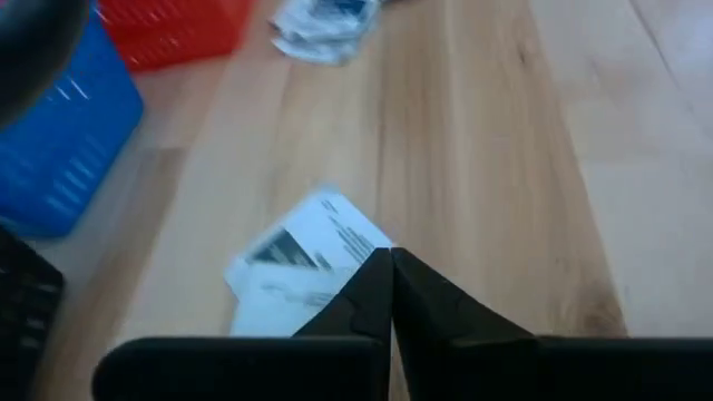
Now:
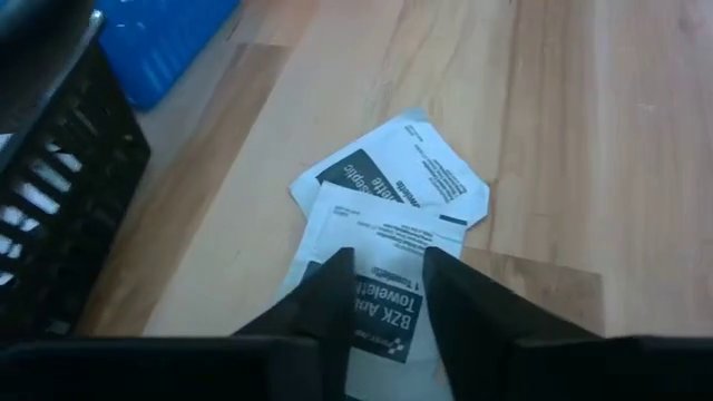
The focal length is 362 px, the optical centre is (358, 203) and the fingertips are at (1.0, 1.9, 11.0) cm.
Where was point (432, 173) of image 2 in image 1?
[346, 240]
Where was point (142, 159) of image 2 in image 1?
[55, 291]
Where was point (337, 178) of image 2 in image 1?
[264, 257]
